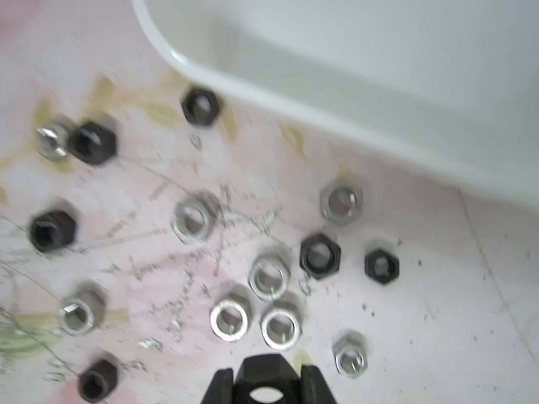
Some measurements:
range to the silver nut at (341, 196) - 0.18 metres
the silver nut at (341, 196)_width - 0.03 metres
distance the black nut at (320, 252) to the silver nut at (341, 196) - 0.04 metres
